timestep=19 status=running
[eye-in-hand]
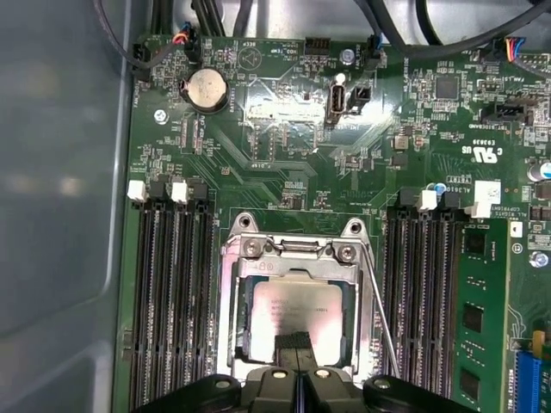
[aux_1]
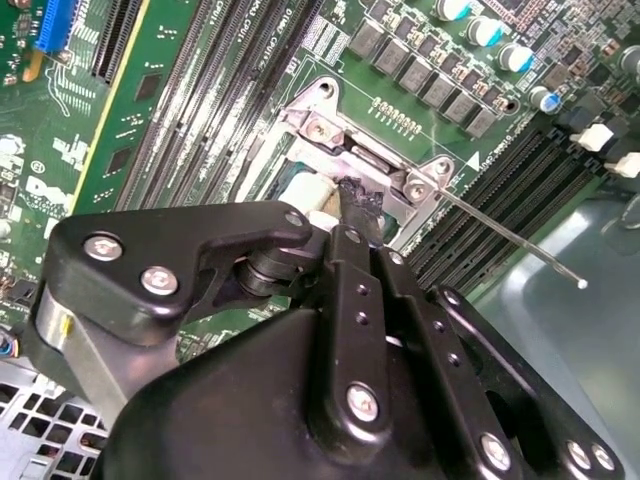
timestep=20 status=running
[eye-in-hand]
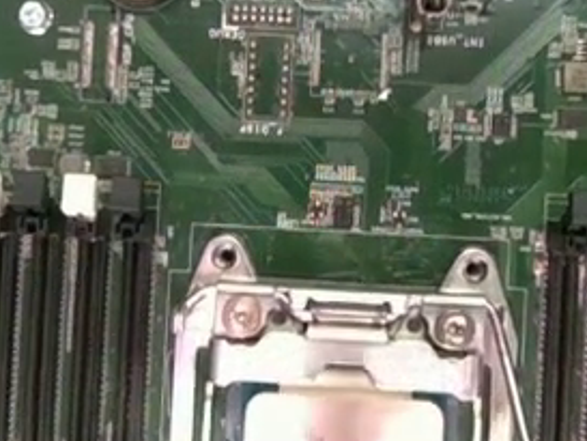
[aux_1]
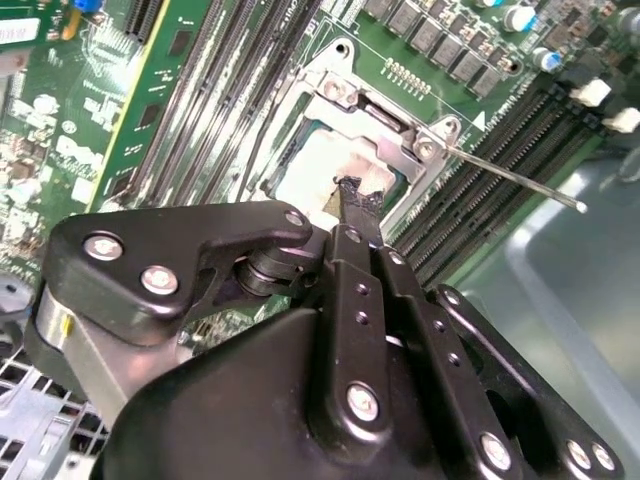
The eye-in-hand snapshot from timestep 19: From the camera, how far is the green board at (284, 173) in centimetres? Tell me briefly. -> Estimated at 17.4 centimeters.
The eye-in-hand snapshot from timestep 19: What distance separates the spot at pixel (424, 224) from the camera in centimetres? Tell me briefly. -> Roughly 16.6 centimeters from the viewpoint.
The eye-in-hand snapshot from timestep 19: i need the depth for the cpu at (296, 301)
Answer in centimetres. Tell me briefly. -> Approximately 16.4 centimeters.
